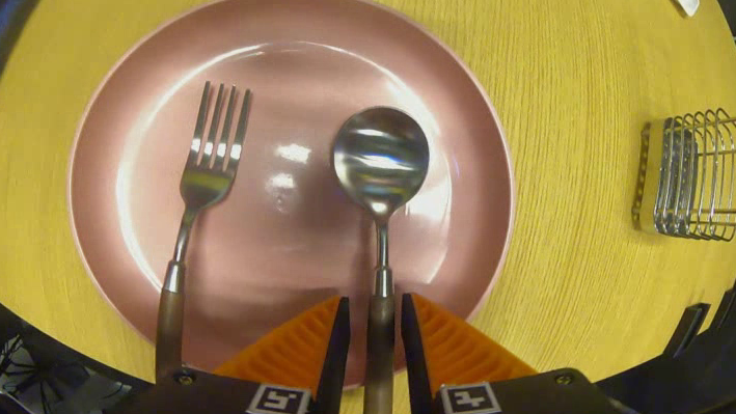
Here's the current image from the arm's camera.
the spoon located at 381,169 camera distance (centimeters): 14.2
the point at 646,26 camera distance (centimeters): 20.2
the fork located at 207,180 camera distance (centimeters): 14.3
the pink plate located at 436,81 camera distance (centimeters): 14.7
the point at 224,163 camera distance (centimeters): 14.6
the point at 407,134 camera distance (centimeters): 14.4
